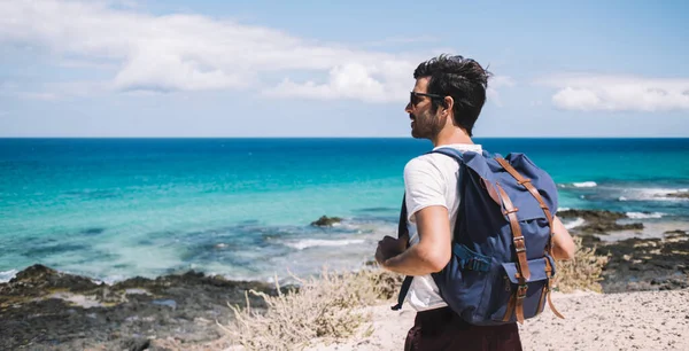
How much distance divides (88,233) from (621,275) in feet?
57.7

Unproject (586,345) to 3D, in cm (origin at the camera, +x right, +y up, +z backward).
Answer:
(217, -153, -510)

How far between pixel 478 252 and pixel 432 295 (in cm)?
30

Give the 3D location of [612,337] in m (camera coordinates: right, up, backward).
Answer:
(2.41, -1.46, -5.11)

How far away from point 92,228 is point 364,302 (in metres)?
17.4

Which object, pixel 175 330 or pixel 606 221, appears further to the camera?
pixel 606 221

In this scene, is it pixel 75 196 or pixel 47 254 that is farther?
pixel 75 196

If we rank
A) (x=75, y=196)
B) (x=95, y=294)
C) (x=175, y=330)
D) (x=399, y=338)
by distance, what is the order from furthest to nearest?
(x=75, y=196), (x=95, y=294), (x=175, y=330), (x=399, y=338)

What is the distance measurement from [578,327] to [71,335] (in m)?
8.28

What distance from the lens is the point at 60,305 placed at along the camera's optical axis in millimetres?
11812

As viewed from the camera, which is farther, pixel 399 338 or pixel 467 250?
pixel 399 338

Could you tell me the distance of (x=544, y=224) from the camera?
2045mm

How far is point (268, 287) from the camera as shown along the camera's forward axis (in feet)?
44.7

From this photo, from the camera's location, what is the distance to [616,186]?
39938mm

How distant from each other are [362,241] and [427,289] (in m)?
17.5

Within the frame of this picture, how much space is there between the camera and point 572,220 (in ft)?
76.1

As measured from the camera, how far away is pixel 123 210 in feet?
90.6

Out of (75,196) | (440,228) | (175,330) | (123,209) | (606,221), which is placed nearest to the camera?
(440,228)

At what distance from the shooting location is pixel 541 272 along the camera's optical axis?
6.62ft

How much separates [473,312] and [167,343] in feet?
27.9

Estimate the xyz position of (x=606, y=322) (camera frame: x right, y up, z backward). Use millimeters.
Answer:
(2557, -1438, -5535)

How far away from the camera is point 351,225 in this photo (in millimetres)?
23312

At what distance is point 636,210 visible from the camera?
2617 centimetres
